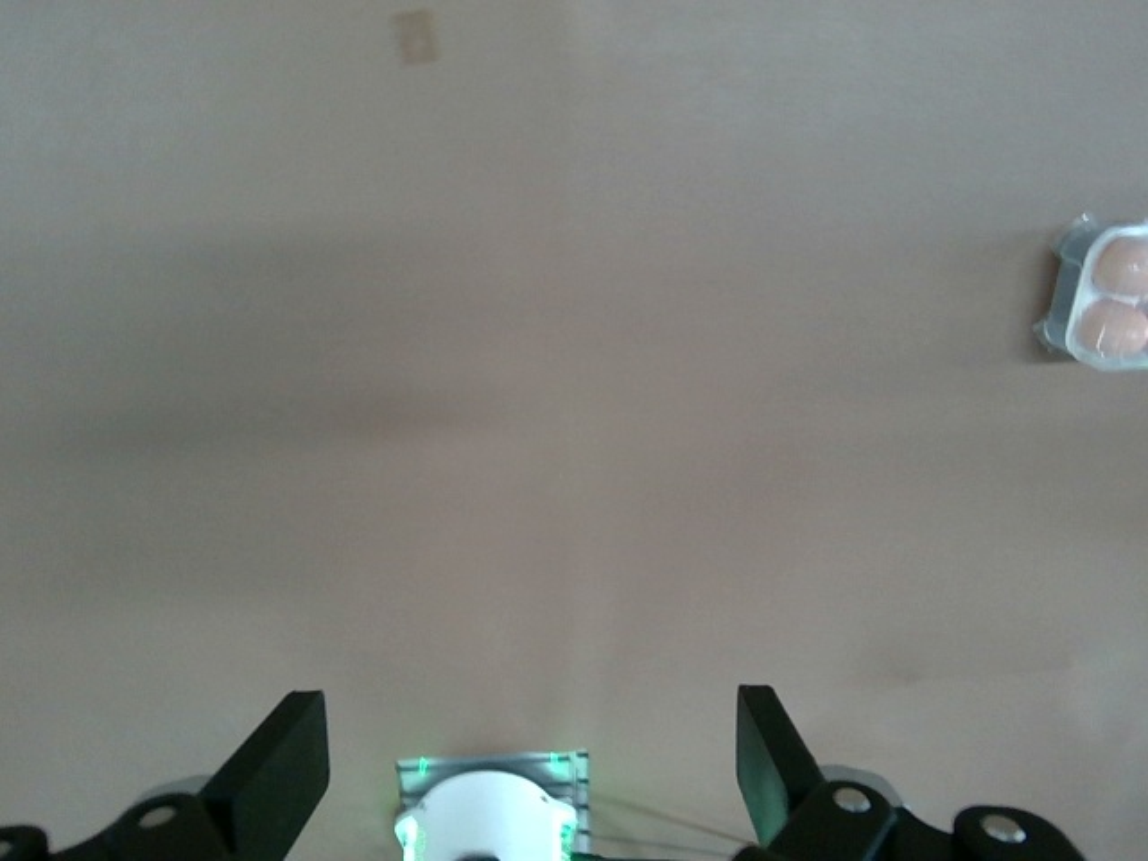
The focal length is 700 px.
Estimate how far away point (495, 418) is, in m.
0.55
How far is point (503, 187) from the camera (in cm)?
48.1
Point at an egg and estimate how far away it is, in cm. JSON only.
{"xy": [1121, 264], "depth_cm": 50.1}
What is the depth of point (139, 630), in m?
0.61
